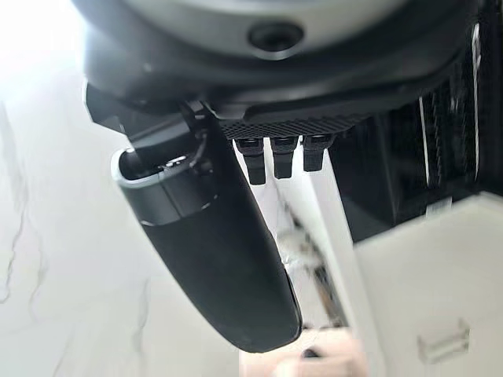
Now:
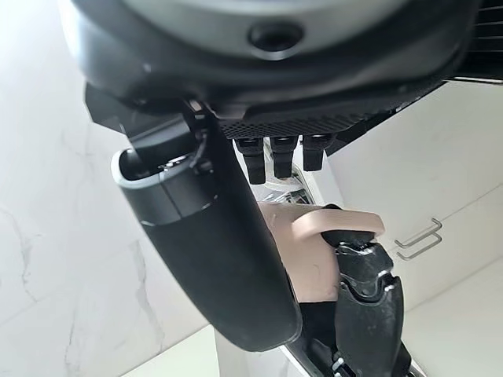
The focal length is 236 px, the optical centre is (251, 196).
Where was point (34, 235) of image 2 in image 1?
[54, 258]
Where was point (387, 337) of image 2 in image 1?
out of view
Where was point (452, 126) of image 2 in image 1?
[483, 234]
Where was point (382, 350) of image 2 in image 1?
out of view
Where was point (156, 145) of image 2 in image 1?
on the gripper
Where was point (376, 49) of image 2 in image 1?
on the gripper
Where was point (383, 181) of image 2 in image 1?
[408, 278]
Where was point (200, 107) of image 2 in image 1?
on the gripper
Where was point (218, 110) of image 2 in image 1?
on the gripper
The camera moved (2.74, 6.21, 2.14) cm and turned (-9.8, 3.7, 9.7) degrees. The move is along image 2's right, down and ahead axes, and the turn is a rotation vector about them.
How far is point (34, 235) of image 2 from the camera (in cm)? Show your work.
In image 1: (54, 258)
Lens distortion: small
With the camera's turn undone = (54, 258) rotated by (9.8, -3.7, -9.7) degrees = (46, 252)
Disparity in y = 252 − 235 = 17 px
Pixels from centre = 252 − 196 = 56 px
Depth = (focal length × move down − pixels from centre × move ahead) / disparity = (236 × 6.21 − 56 × 2.14) / 17 = (1465.56 − 119.84) / 17 = 1345.72 / 17 = 79.2 cm
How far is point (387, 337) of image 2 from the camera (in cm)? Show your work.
In image 1: out of view, so can't triangulate
Estimated depth ≈ 16.1 cm
